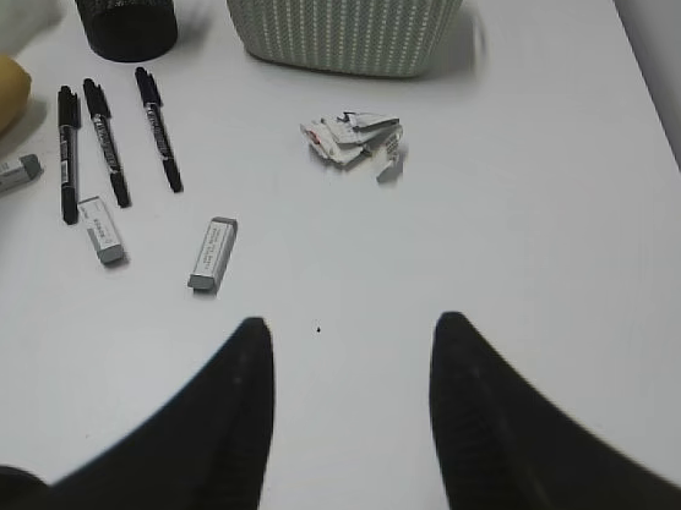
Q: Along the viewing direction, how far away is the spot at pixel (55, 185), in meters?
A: Approximately 0.424 meters.
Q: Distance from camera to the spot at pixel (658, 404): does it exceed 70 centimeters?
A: no
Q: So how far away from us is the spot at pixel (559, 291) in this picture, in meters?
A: It's roughly 0.391 meters from the lens.
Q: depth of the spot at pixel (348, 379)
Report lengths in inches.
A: Its depth is about 13.7 inches.
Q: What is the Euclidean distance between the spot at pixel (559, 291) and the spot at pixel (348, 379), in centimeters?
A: roughly 15.3 centimeters
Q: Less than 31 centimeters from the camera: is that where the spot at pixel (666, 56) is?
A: no
